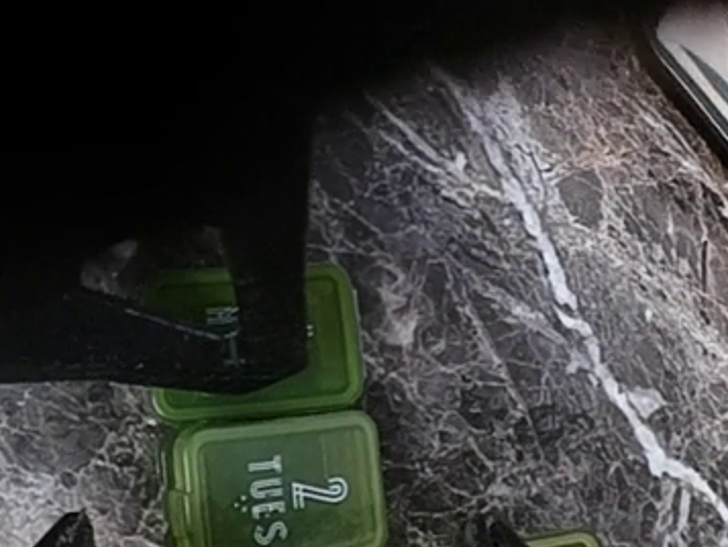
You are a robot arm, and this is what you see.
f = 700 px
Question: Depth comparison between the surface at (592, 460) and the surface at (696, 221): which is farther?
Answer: The surface at (696, 221).

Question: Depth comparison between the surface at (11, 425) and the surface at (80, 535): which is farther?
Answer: The surface at (11, 425).

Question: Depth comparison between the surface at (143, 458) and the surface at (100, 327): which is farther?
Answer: The surface at (143, 458).

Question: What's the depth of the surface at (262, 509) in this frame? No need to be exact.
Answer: About 111 millimetres.

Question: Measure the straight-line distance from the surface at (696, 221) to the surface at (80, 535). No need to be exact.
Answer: About 191 millimetres.

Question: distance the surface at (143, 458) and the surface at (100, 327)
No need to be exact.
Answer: About 57 millimetres.

